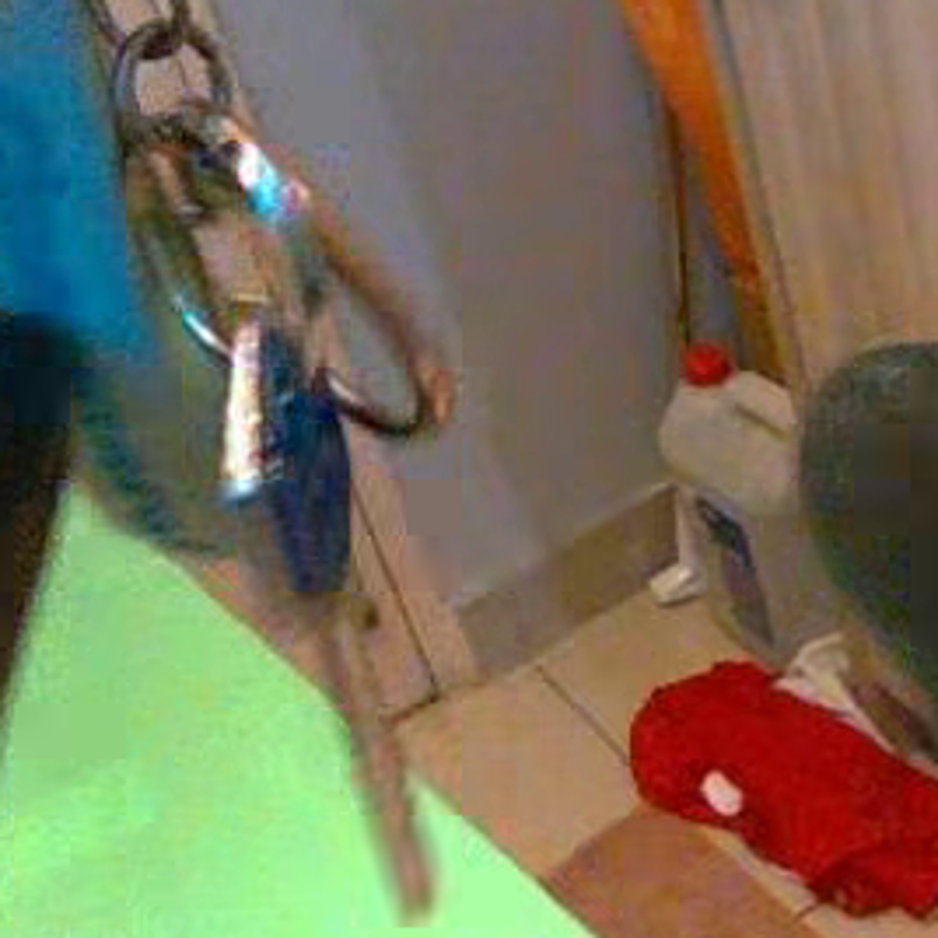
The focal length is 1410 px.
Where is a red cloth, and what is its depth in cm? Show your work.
Position in the image: (803, 785)
Opposite edges: (762, 859), (847, 714)
Size in the image = √((847 − 762)² + (859 − 714)²) = 168 px
Physical size ≈ 12.4 cm
Depth = focal length × physical size / size in the image = 1410 × 12.4 / 168 = 104.1 cm
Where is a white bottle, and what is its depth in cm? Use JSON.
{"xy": [740, 484], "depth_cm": 106.1}
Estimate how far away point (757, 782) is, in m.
1.028
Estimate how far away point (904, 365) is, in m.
0.094
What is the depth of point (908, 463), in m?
0.088
